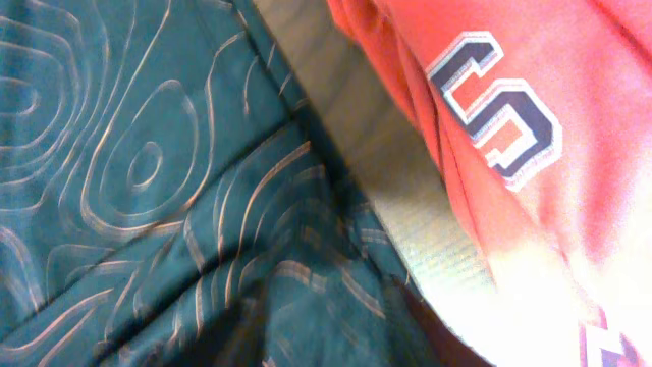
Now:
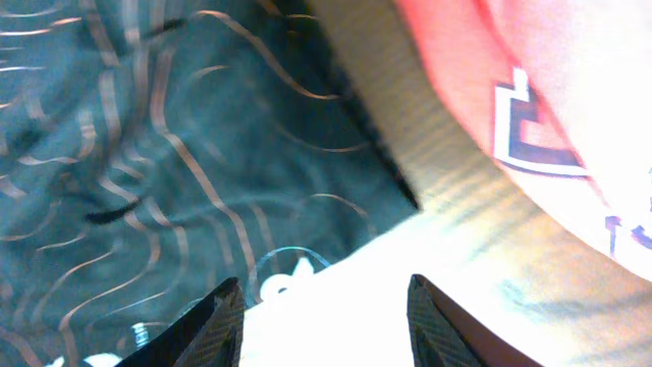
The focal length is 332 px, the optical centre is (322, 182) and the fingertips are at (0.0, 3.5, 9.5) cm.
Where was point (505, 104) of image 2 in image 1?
[596, 353]
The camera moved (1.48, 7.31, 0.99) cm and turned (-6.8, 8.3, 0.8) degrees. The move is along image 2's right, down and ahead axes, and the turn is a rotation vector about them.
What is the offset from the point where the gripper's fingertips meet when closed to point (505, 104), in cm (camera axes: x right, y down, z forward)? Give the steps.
Match in image 1: (596, 353)
Lens distortion: small
Corrected for the turn = (596, 353) rotated by (6.8, -8.3, -0.8) degrees = (515, 289)
Parallax in y = 289 − 104 = 185 px
Pixels from centre = 289 − 182 = 107 px
Depth = (focal length × move down − pixels from centre × move ahead) ÷ parallax = (332 × 7.31 − 107 × 0.99) ÷ 185 = (2426.92 − 105.93) ÷ 185 = 2320.99 ÷ 185 = 12.5 cm
Right of the camera = (x − centre x) × depth ÷ focal length = (505 − 322) × 12.5 ÷ 332 = 6.9 cm
Down from the camera = (y − centre y) × depth ÷ focal length = (104 − 182) × 12.5 ÷ 332 = -2.9 cm
Offset = (right, down, depth) − fingertips = (6.9, -2.9, 12.5) − (0.0, 3.5, 9.5) = (6.9, -6.4, 3.0) cm
If I closed now, would that point be between the fingertips? no
